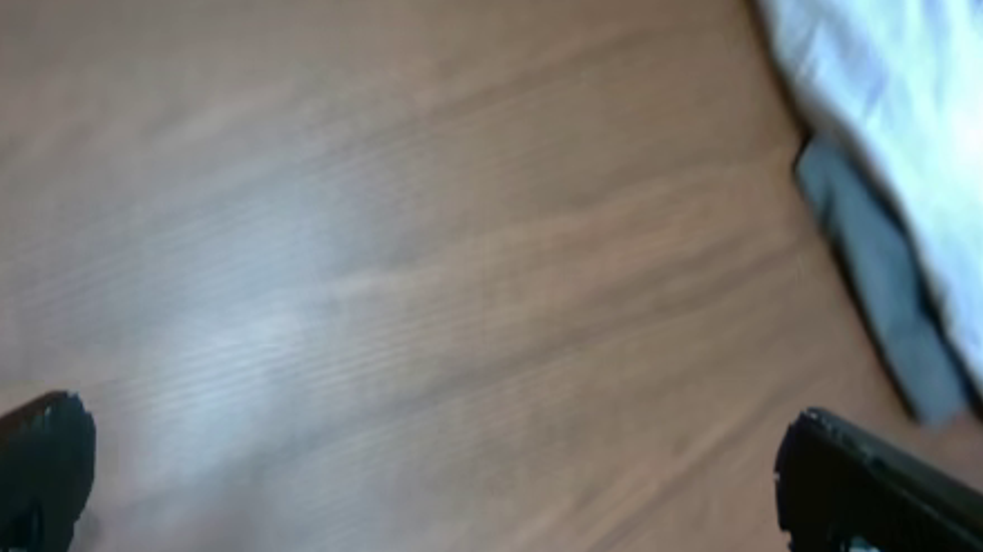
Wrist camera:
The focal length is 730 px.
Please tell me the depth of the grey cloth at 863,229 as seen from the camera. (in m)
0.554 meters
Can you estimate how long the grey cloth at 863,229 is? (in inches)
9.2 inches
